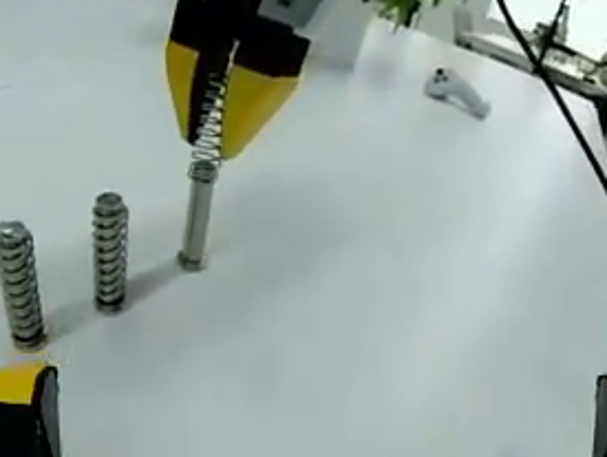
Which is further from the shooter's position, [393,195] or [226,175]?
[393,195]

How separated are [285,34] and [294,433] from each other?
6.26 inches

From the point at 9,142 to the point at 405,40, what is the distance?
4.352ft

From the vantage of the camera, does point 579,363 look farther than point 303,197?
No

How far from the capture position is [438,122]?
0.616 metres

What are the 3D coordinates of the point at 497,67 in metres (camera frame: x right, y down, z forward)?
(0.679, -0.553, 1.461)

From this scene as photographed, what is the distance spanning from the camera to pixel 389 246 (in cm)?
31.4

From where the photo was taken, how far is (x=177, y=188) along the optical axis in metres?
0.312

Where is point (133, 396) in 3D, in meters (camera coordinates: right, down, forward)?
(-0.068, 0.069, 0.171)

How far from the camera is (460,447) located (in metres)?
0.182

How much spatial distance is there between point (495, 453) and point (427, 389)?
0.047m

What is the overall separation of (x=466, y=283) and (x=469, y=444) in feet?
0.431

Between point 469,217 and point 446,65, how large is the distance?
0.936 m

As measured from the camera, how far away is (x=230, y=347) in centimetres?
20.7

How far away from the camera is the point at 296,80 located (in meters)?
0.185

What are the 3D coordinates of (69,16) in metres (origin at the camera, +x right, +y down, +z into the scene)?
(-0.420, -0.353, 0.685)

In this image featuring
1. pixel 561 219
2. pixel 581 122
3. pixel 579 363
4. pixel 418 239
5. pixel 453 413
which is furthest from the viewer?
pixel 581 122

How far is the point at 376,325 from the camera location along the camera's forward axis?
24.3 centimetres

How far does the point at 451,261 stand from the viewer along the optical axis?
1.027ft

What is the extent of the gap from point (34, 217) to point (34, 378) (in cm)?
18.2

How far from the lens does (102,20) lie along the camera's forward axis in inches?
27.42

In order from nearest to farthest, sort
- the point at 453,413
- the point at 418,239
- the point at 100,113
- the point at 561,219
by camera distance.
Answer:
the point at 453,413
the point at 418,239
the point at 100,113
the point at 561,219

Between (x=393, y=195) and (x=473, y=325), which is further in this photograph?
(x=393, y=195)
